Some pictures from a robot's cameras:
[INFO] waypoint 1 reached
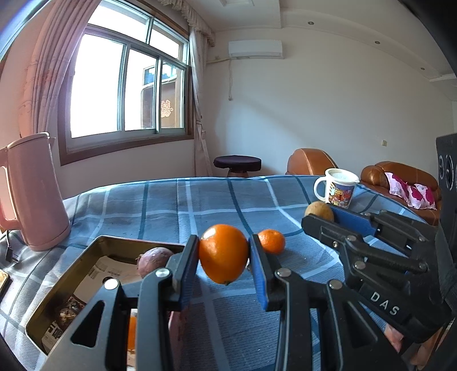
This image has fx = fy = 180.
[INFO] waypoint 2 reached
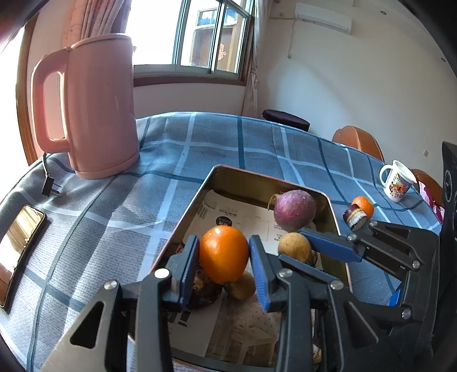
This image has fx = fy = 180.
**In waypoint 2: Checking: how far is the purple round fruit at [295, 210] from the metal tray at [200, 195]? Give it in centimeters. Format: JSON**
{"result_cm": 9.7}

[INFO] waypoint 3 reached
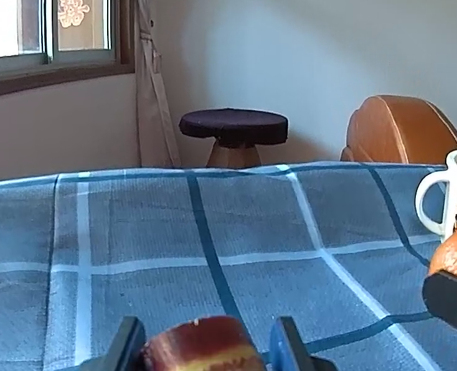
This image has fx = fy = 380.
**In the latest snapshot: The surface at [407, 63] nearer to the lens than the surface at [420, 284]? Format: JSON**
{"result": false}

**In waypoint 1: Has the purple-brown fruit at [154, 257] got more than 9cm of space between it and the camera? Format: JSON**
{"result": true}

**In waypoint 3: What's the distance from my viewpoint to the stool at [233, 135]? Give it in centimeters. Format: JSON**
{"result_cm": 198.5}

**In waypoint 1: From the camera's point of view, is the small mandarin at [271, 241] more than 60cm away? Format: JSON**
{"result": false}

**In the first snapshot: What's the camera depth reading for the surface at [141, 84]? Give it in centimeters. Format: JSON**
{"result_cm": 130.9}

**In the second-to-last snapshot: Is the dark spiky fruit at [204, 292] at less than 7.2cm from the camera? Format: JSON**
{"result": false}

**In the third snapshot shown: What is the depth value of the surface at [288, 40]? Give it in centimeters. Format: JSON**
{"result_cm": 226.2}

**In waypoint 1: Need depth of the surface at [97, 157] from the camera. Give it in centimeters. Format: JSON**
{"result_cm": 96.9}

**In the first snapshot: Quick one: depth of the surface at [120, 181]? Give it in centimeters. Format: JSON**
{"result_cm": 122.1}

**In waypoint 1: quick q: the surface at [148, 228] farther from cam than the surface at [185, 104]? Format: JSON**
{"result": false}

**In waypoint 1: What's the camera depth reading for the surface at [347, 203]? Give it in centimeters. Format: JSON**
{"result_cm": 37.5}

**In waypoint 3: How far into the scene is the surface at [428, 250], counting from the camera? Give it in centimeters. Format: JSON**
{"result_cm": 35.7}

